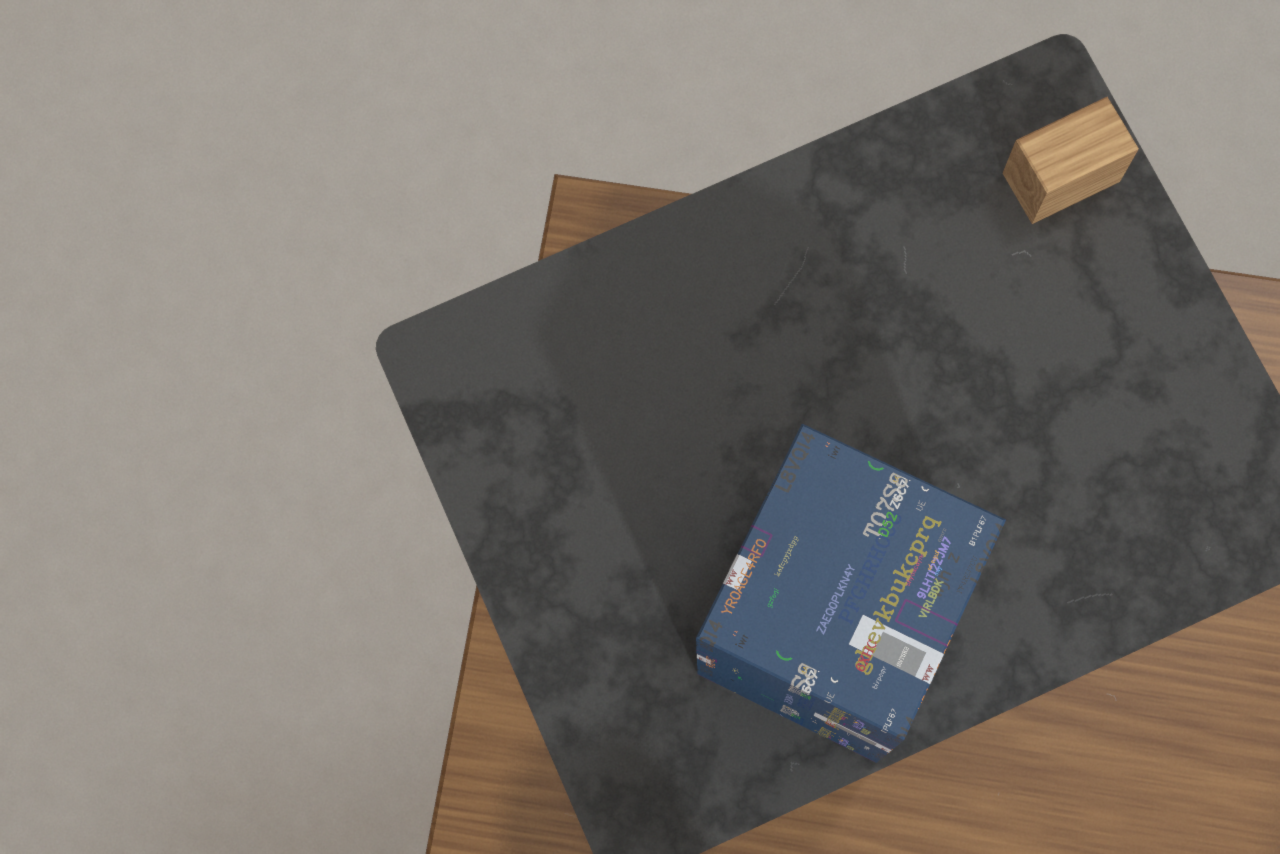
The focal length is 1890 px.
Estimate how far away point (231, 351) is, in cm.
150.0
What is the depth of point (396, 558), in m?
1.455
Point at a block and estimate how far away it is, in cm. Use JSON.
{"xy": [1069, 160], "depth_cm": 69.5}
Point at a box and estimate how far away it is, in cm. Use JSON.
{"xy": [845, 594], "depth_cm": 59.4}
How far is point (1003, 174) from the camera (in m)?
0.730
